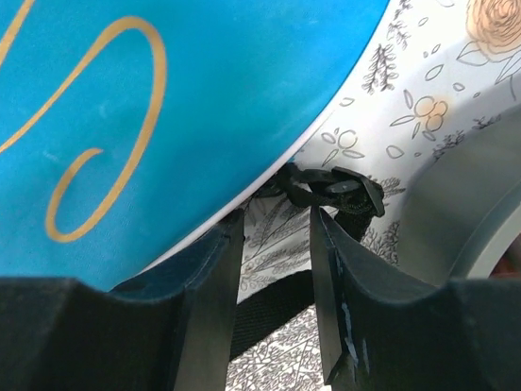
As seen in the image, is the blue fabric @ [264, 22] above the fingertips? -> yes
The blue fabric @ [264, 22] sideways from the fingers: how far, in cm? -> 0.3 left
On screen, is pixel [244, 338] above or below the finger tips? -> below
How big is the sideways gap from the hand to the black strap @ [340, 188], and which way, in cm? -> 2.5 right
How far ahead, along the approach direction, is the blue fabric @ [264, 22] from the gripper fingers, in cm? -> 3.4
